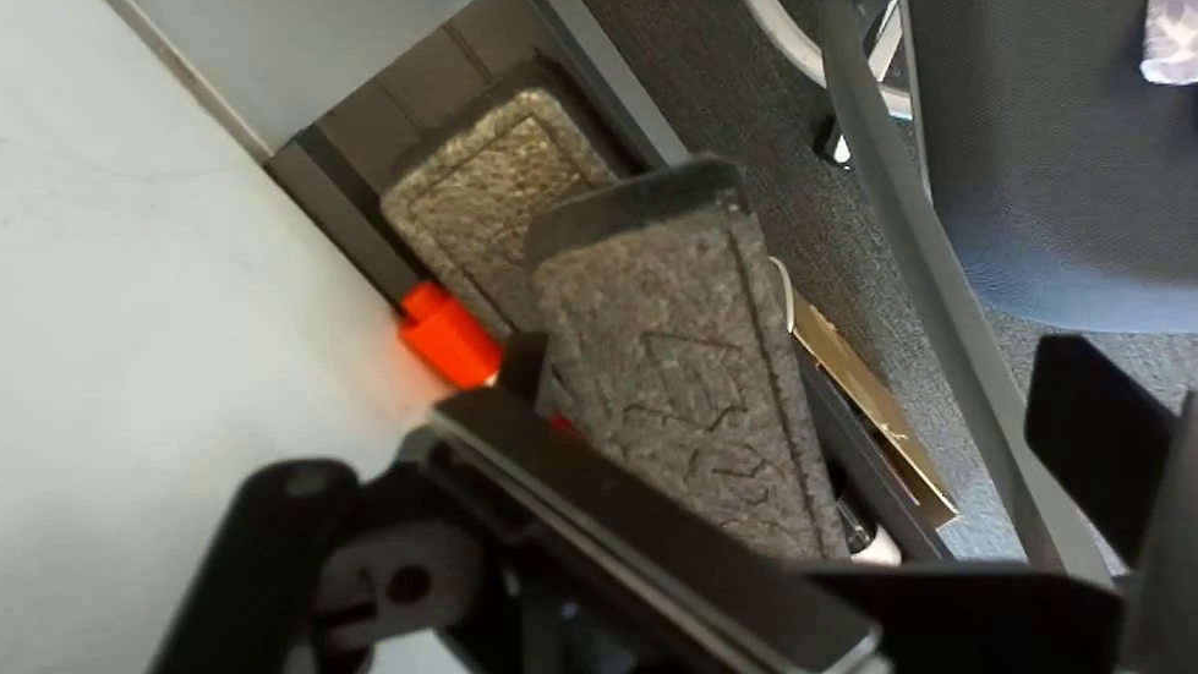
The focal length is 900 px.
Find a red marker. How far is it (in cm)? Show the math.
Pixel: (449, 334)
Opposite edges: (425, 364), (472, 313)
Size in the image = sqrt((472 - 425)^2 + (364 - 313)^2) = 69 px
Actual size: about 1.8 cm
Depth = focal length * actual size / size in the image = 900 * 1.8 / 69 = 23.5 cm
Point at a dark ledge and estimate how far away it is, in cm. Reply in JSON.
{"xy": [424, 88], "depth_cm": 22.0}
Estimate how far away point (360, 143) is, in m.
0.226
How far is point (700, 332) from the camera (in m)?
0.193
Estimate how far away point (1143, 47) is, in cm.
36.3
